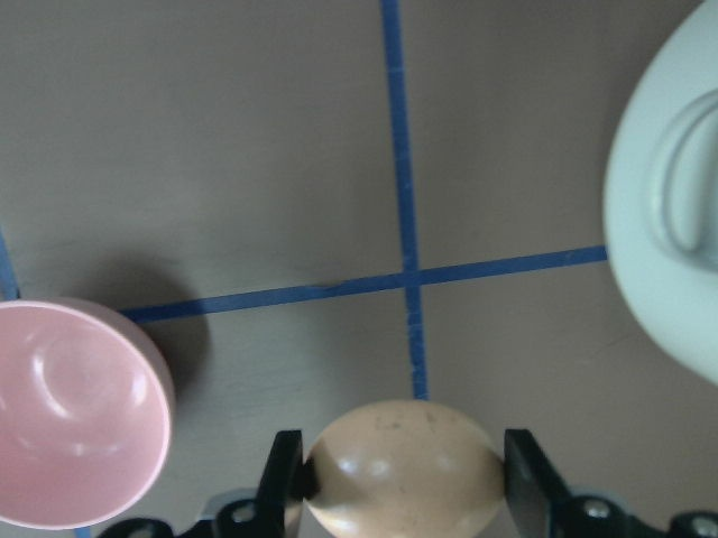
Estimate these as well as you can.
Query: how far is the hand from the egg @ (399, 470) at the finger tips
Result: 17 mm
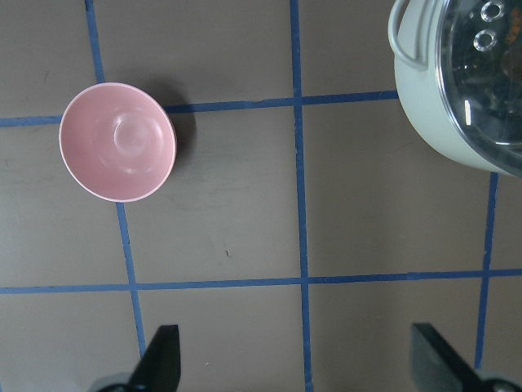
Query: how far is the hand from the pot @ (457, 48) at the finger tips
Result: 299 mm
